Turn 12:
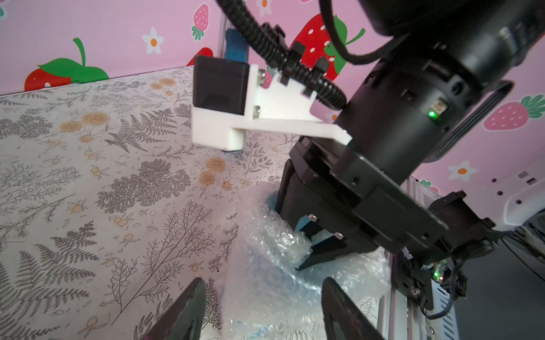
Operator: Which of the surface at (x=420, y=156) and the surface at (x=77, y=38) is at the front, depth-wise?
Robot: The surface at (x=420, y=156).
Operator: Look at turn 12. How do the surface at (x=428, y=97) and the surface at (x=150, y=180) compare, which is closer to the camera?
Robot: The surface at (x=428, y=97).
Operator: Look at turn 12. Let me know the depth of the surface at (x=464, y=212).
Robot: Approx. 308 mm.
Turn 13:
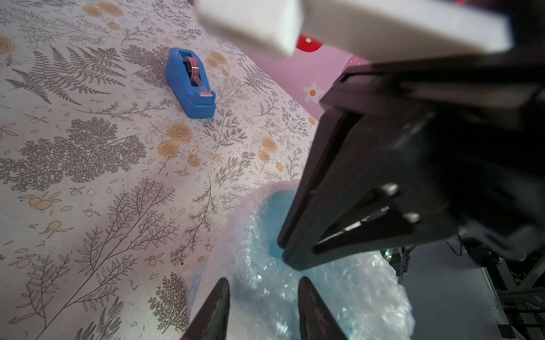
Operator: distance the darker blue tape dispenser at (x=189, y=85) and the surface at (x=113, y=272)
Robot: Approx. 256 mm.
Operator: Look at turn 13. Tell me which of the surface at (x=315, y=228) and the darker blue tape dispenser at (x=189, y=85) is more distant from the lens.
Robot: The darker blue tape dispenser at (x=189, y=85).
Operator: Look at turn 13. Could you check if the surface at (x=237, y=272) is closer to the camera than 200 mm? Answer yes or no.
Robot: Yes.
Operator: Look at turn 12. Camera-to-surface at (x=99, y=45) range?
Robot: Approx. 417 mm.
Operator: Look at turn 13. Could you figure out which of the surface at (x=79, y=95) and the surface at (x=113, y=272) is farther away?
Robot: The surface at (x=79, y=95).
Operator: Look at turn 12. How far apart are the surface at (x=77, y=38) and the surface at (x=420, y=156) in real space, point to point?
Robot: Approx. 593 mm.
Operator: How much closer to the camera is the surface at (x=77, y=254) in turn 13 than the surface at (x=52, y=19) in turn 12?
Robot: 156 mm.
